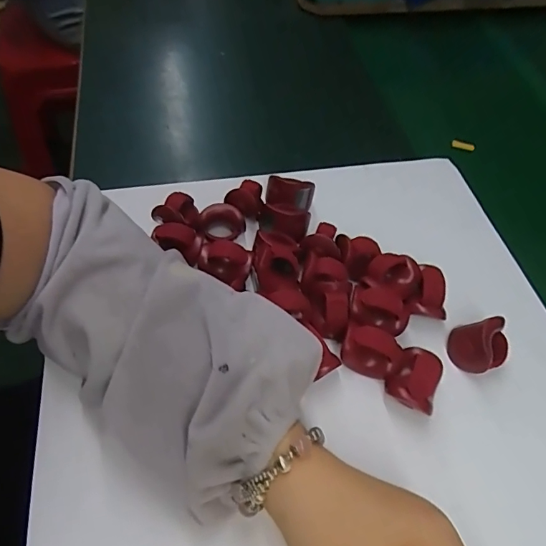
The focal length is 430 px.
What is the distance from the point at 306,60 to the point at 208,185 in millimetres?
379

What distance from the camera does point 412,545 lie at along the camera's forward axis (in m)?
0.201

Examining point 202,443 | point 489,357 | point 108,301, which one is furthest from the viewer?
point 489,357

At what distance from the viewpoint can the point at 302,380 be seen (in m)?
0.243

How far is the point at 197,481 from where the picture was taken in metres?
0.215

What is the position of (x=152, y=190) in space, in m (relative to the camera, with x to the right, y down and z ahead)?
(-0.110, -0.075, 0.381)

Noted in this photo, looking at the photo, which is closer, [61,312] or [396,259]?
[61,312]

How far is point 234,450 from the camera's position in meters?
0.219

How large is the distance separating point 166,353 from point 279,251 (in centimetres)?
11.8

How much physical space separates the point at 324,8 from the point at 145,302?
494 mm

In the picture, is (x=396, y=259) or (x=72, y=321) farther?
(x=396, y=259)

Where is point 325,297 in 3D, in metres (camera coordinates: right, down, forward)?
(0.035, 0.016, 0.308)

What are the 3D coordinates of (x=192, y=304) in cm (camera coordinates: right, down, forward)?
(-4.6, 1.8, 24.1)

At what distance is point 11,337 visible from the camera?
0.261 m

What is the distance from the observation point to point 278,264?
1.021 ft

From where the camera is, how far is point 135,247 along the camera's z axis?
0.844ft

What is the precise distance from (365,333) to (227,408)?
12.0cm

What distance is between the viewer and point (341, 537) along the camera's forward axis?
0.670ft

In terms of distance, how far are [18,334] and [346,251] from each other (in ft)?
0.774

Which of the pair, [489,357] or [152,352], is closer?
[152,352]

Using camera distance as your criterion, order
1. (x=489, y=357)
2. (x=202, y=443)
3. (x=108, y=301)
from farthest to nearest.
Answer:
(x=489, y=357) → (x=108, y=301) → (x=202, y=443)

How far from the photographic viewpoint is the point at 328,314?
0.308 metres

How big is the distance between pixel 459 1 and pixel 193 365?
61.7cm
